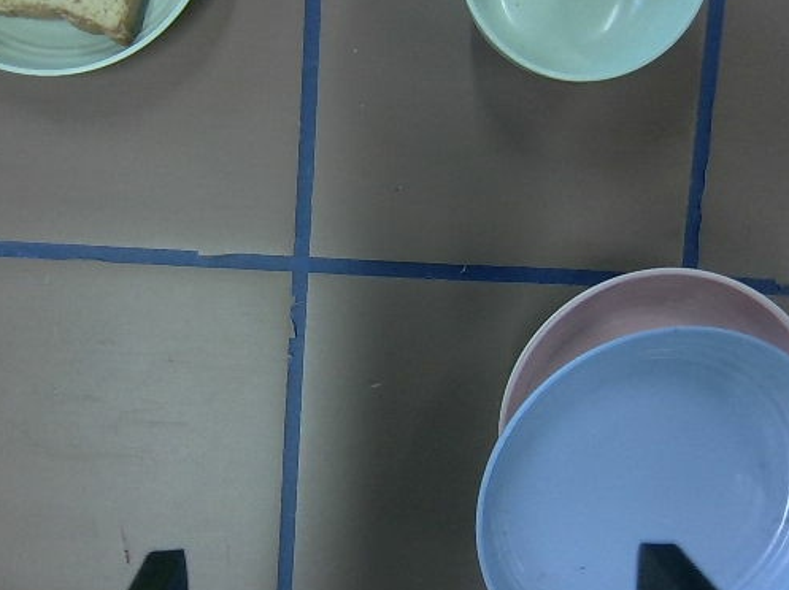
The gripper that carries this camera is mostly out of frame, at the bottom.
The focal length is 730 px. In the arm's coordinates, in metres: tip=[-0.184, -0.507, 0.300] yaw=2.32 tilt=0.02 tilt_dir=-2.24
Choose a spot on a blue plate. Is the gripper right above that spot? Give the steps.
Blue plate: at (689, 438)
Going straight down, the gripper lands at: (372, 348)
Error right in the image ≈ 0.173 m
Error up in the image ≈ -0.043 m
Image right, in the arm's axes = (cos(yaw), sin(yaw)) = (cos(2.32), sin(2.32)) = (-0.681, 0.732)
Image up, in the arm's axes = (-sin(yaw), cos(yaw)) = (-0.732, -0.681)
Move = error right × image right + error up × image up = 0.173 × (-0.681, 0.732) + (-0.043) × (-0.732, -0.681) = (-0.086, 0.156) m
Target = tip + move = (-0.184, -0.507) + (-0.086, 0.156) = (-0.270, -0.351) m
Distance to move = √((-0.086)² + 0.156²) = 0.178 m
Lined up (within 0.02 m)? 0.178 ≥ 0.02, so no
